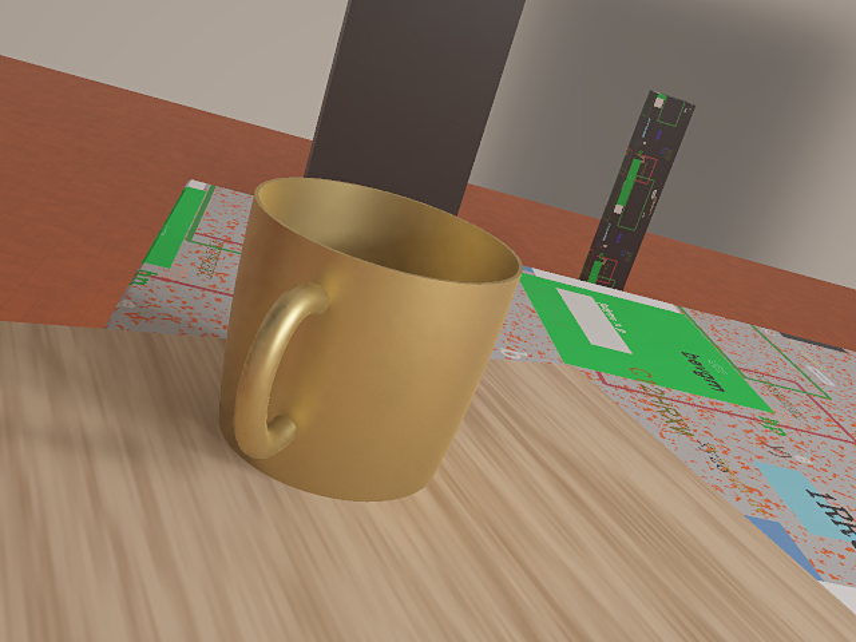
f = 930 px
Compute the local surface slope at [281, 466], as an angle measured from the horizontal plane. 82 deg
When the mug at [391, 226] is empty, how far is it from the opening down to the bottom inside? 8 centimeters
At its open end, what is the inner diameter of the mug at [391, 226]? 10 centimeters
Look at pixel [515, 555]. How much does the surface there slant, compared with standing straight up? 90 deg
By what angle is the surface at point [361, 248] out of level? 88 deg
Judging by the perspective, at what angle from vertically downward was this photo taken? 70 deg
